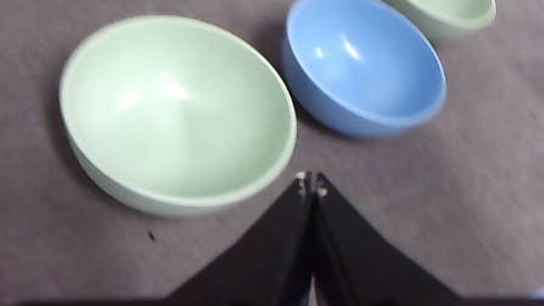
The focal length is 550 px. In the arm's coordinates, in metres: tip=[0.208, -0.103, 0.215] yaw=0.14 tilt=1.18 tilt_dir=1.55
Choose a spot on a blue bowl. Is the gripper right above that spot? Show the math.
Blue bowl: pixel (363, 63)
Going straight down, the gripper lands: below the image
Error right in the image: about 0.126 m
Error up in the image: about 0.296 m
Image right, in the arm's axes = (cos(yaw), sin(yaw)) = (cos(0.14), sin(0.14)) = (0.990, 0.140)
Image up, in the arm's axes = (-sin(yaw), cos(yaw)) = (-0.140, 0.990)
Move = error right * image right + error up * image up = 0.126 * (0.990, 0.140) + 0.296 * (-0.140, 0.990) = (0.083, 0.311) m
Target = tip + move = (0.208, -0.103) + (0.083, 0.311) = (0.291, 0.208) m
Length of the move = sqrt(0.083^2 + 0.311^2) = 0.322 m
Lined up (within 0.02 m)? 0.322 >= 0.02, so no
